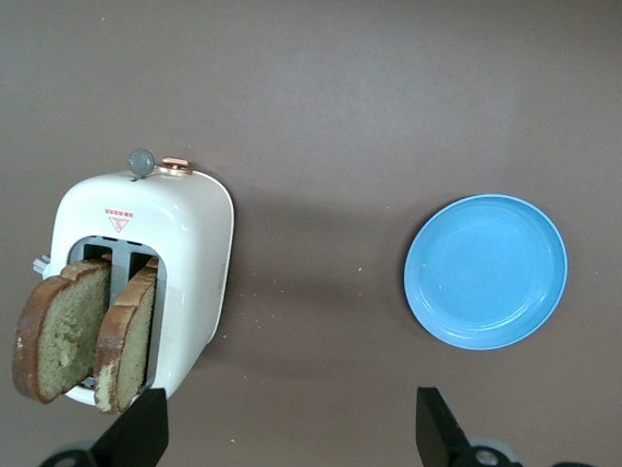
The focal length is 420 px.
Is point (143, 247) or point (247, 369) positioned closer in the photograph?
point (143, 247)

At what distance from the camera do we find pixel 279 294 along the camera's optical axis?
54.3 cm

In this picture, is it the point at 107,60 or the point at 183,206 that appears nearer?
the point at 183,206

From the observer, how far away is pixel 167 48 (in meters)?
0.49

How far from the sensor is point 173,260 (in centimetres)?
37.1

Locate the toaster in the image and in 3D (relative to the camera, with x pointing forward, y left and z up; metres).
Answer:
[177,249], at (0.370, 0.117, -0.014)

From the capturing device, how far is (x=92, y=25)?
0.49 m

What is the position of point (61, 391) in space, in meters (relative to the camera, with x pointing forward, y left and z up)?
(0.347, 0.205, -0.130)

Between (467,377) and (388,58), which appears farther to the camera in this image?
(467,377)

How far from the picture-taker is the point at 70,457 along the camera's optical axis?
0.10 m

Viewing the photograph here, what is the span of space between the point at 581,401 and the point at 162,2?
733 mm

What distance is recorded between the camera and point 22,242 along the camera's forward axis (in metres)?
0.54

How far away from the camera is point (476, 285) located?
52.9cm

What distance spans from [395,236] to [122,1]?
419 mm

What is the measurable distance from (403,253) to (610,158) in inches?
10.81

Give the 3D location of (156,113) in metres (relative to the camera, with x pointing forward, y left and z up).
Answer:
(0.504, 0.183, 0.142)

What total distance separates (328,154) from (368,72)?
0.343 feet

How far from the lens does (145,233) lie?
0.37 metres
